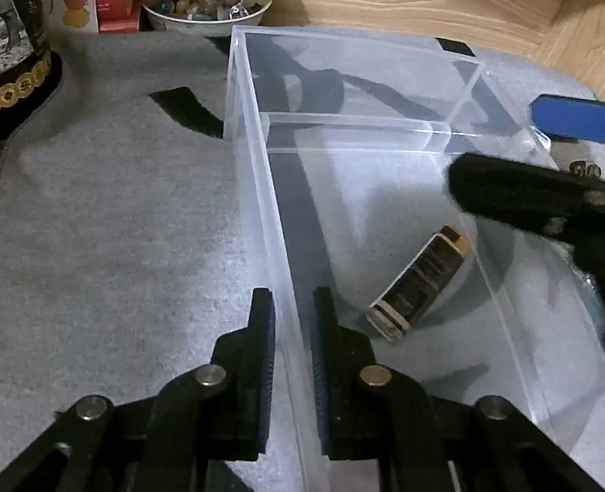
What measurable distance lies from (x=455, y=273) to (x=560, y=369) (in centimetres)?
9.6

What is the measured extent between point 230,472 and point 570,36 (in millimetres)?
588

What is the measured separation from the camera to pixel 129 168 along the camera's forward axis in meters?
0.202

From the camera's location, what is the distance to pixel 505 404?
0.227 ft

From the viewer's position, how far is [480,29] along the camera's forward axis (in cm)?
40.3

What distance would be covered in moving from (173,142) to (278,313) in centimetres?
15.2

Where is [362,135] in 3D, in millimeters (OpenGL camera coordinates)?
(40, 72, -245)

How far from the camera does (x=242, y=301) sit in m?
0.180

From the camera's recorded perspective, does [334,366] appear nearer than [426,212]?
Yes

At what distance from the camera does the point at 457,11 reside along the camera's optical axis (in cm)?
37.7

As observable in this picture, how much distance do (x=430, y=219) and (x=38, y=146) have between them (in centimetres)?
24.0

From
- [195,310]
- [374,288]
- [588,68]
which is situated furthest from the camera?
[588,68]

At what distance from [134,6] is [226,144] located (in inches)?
5.16

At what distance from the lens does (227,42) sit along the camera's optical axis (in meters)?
0.253

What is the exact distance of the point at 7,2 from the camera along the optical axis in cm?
11.8

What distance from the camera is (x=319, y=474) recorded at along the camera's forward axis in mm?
91

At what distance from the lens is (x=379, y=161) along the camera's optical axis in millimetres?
249

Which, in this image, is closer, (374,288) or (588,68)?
(374,288)

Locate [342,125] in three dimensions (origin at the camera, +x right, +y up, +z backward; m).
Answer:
(0.025, 0.076, -0.237)

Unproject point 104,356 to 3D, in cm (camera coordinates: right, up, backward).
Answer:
(-8.6, -5.1, -15.1)

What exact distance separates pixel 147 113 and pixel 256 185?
5.69 inches

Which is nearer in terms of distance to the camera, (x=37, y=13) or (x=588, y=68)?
(x=37, y=13)

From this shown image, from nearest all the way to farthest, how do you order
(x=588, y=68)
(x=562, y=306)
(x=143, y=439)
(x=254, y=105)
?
(x=143, y=439), (x=254, y=105), (x=562, y=306), (x=588, y=68)
